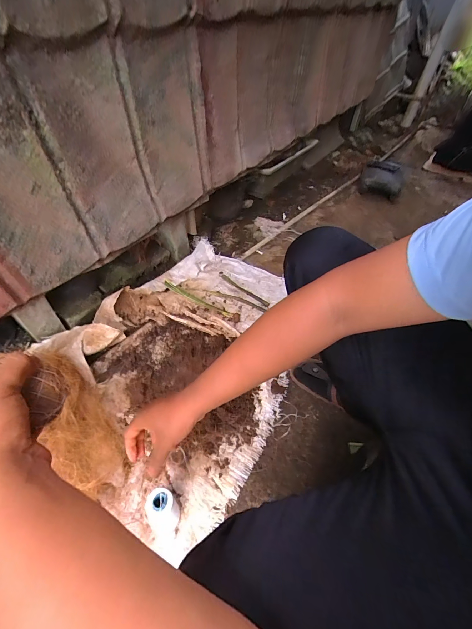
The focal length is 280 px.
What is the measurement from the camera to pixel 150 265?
3.240 feet

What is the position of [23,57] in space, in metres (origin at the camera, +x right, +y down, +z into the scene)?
(-0.335, -0.404, 0.435)

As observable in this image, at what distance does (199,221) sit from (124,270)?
1.345ft

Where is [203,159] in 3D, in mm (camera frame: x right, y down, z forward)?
(-96, -461, 820)

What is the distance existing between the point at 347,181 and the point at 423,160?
62.4 cm

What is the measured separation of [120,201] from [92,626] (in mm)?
713

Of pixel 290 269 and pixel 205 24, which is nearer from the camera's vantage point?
pixel 290 269

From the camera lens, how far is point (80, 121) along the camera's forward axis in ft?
1.766

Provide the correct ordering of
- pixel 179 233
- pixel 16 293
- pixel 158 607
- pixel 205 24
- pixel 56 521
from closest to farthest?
pixel 158 607, pixel 56 521, pixel 16 293, pixel 205 24, pixel 179 233

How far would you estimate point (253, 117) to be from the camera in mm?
935

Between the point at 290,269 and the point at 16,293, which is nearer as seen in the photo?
the point at 290,269

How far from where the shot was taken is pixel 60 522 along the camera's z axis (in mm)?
175

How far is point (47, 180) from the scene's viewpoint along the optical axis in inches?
20.95

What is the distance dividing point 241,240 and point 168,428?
90.5 cm

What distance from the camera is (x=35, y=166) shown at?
1.668 feet

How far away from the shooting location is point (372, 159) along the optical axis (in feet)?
5.112

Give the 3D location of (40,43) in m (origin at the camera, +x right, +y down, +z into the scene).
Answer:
(-0.312, -0.433, 0.442)

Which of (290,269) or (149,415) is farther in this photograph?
(290,269)

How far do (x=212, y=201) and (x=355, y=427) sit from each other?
924 mm

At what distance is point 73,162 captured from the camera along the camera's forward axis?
555 millimetres

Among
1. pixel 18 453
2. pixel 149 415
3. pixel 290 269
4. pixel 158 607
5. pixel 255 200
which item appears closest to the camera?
pixel 158 607

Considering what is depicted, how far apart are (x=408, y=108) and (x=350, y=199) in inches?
46.00

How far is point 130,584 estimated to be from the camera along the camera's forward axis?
153mm
